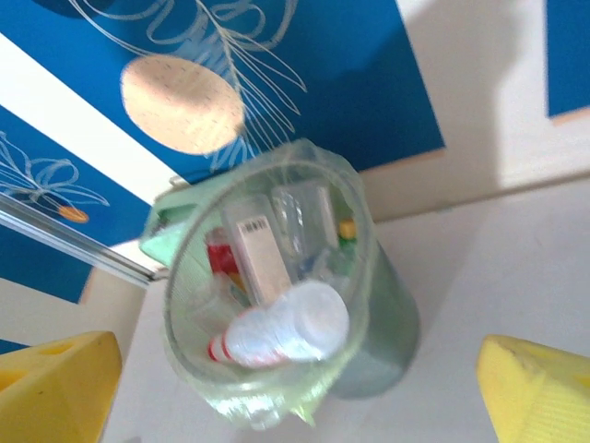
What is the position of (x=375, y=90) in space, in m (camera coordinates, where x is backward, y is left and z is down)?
(-0.451, -0.103, -0.163)

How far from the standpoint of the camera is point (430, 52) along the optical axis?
40.2 cm

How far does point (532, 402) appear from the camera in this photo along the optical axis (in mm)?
74

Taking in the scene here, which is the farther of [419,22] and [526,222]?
[526,222]

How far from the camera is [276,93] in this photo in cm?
46.9

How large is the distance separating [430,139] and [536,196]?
19.7 centimetres

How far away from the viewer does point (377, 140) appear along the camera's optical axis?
521 millimetres

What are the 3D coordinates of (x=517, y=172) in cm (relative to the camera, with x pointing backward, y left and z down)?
(-54.8, -34.2, -7.5)

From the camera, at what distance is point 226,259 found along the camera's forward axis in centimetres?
44.4

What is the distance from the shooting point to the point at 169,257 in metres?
0.676

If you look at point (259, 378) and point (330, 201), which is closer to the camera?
point (259, 378)

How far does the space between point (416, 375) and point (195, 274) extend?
0.337 m

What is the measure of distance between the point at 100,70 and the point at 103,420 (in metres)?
0.486

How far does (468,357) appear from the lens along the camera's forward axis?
48.6 centimetres

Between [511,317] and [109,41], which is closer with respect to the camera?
[109,41]

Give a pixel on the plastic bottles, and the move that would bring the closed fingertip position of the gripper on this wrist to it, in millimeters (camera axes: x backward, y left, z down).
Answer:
(253, 254), offset (-292, 43, 1)

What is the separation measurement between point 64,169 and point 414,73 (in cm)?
59.4

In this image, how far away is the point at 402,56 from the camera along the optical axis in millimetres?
410
